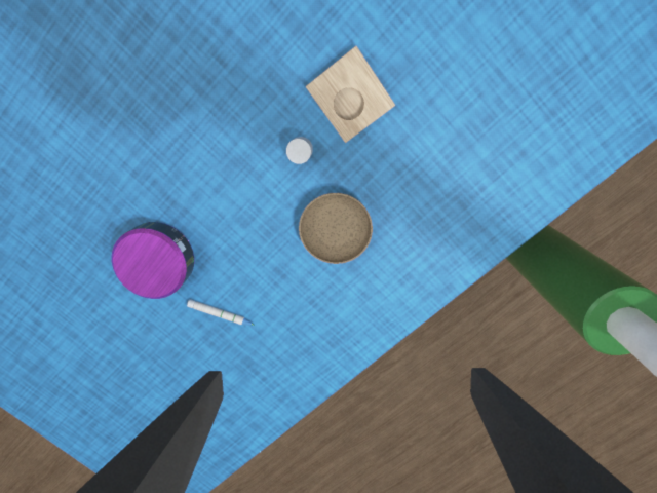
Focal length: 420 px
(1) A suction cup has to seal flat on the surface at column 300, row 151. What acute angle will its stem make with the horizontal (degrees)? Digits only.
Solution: 90
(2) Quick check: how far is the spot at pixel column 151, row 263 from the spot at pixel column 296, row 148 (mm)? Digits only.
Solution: 206
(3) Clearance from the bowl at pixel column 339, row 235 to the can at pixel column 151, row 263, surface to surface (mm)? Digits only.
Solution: 131
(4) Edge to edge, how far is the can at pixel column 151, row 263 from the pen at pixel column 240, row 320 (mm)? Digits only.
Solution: 21
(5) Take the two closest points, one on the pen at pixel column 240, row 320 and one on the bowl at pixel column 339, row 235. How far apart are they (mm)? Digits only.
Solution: 125
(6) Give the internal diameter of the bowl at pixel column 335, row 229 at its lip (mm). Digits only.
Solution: 77
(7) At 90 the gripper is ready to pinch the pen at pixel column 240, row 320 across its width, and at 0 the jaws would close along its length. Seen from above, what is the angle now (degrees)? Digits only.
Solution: 22
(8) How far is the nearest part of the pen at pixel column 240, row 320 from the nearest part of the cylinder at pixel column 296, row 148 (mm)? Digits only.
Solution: 205
